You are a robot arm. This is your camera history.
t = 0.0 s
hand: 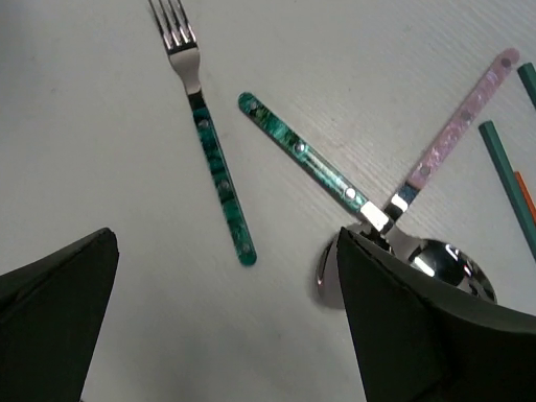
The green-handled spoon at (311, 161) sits 28.1 cm from the camera.
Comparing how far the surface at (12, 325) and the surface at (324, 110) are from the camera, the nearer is the surface at (12, 325).
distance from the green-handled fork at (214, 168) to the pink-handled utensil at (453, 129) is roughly 16.1 cm
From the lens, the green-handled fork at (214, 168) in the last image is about 28.6 cm away.
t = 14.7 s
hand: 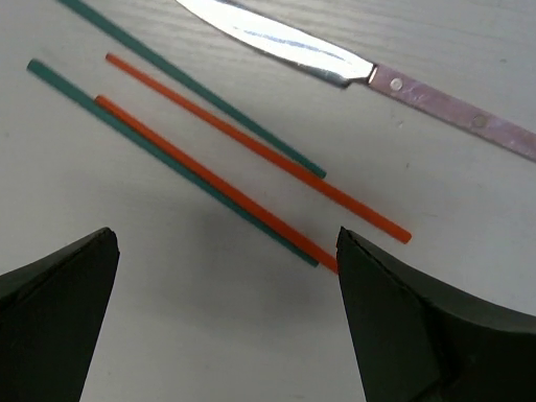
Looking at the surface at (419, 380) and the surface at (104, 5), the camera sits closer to the surface at (419, 380).
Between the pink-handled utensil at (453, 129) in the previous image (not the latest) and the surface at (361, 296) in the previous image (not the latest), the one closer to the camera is the surface at (361, 296) in the previous image (not the latest).
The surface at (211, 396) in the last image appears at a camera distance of 26.4 cm.
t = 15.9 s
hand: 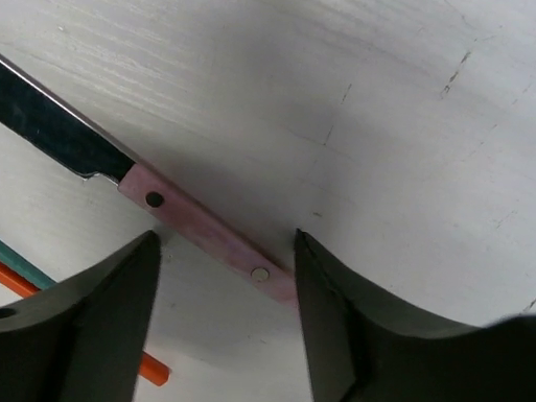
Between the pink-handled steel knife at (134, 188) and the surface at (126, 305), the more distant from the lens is the pink-handled steel knife at (134, 188).
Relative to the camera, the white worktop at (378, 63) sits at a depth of 12.3 cm.
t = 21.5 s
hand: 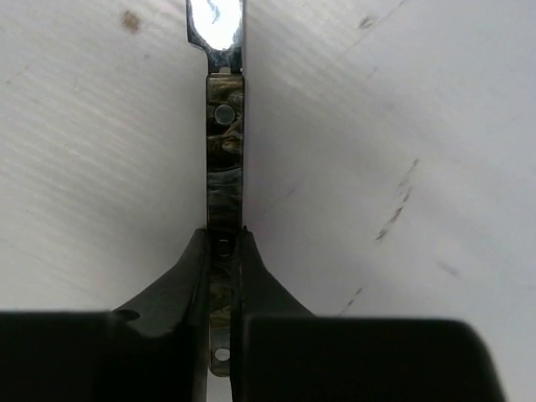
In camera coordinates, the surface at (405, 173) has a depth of 14.7 cm.
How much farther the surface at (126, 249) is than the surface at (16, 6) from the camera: 3.1 cm.
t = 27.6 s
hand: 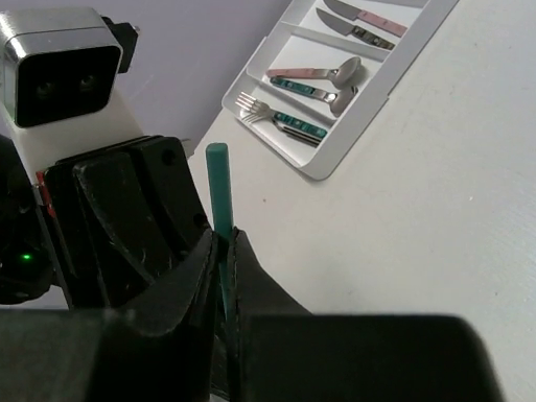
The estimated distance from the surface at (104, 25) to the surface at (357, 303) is 36.0 cm.
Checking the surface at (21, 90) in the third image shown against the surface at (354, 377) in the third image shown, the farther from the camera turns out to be the surface at (21, 90) in the third image shown.
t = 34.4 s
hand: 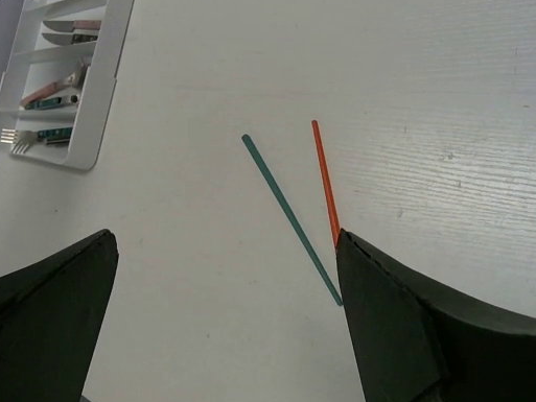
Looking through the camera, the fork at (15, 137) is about 67.7 cm away.
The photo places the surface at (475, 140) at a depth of 30.5 cm.
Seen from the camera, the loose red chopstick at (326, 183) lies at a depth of 36.1 cm.
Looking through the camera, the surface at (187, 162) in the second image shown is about 22.0 cm away.
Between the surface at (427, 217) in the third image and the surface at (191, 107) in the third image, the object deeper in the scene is the surface at (427, 217) in the third image.
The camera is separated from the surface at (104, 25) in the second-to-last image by 16.0 cm.
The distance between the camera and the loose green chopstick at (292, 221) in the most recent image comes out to 37.3 cm.
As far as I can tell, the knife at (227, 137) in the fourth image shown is 12.8 cm from the camera.
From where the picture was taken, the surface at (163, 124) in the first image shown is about 30.0 cm away.
